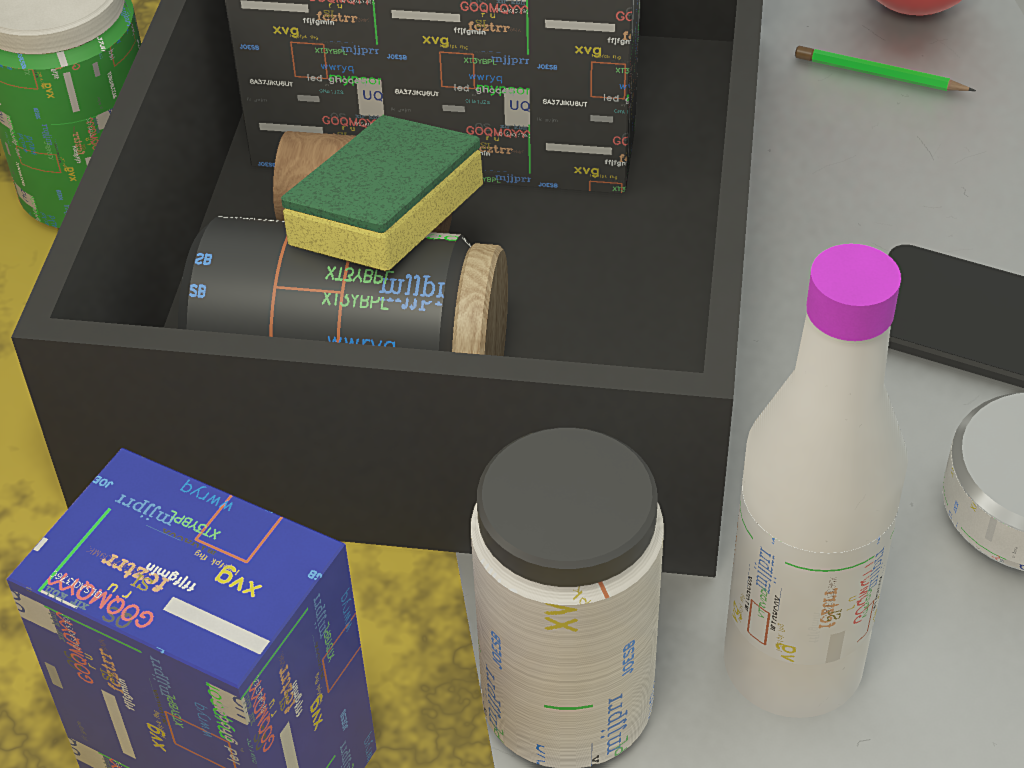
the spot at (350,635) depth (from camera): 687 mm
farther of the jar located at (567,595) and the pencil located at (879,69): The pencil
the spot at (248,450) camera range: 790 mm
the bottle located at (819,499) camera range: 658 mm
